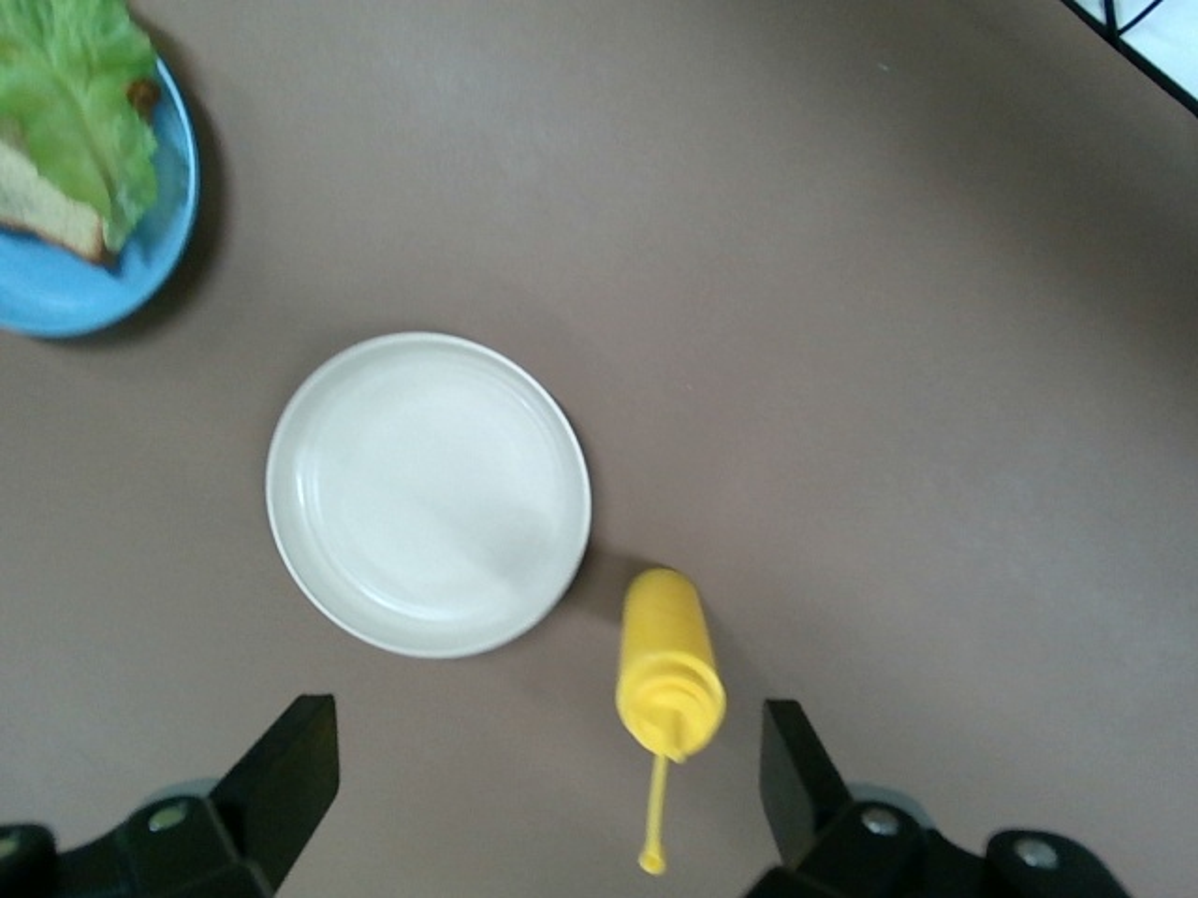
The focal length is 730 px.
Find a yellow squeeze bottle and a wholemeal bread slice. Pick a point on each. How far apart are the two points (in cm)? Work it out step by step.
Yellow squeeze bottle: at (667, 691), depth: about 31.4 cm
Wholemeal bread slice: at (34, 206), depth: about 42.5 cm
Gap in the image plane: about 44.2 cm
Depth gap = 42.5 - 31.4 = 11.1 cm
Straight-line distance = sqrt(gap in the image plane^2 + depth gap^2) = sqrt(44.2^2 + 11.1^2) = 45.6 cm
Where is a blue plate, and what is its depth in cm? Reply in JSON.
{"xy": [57, 294], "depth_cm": 44.8}
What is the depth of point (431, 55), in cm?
42.5
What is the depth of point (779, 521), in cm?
44.9
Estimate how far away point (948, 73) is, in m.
0.410
